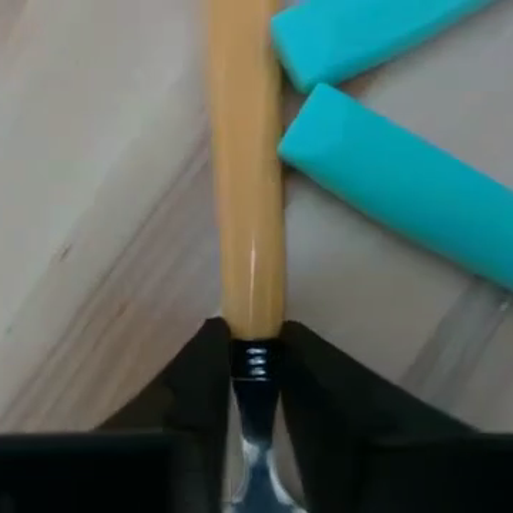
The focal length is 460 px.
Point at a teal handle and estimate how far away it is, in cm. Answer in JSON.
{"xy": [389, 173], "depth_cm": 8.7}
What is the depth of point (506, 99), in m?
0.09
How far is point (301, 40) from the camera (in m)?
0.09
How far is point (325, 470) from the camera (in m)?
0.07
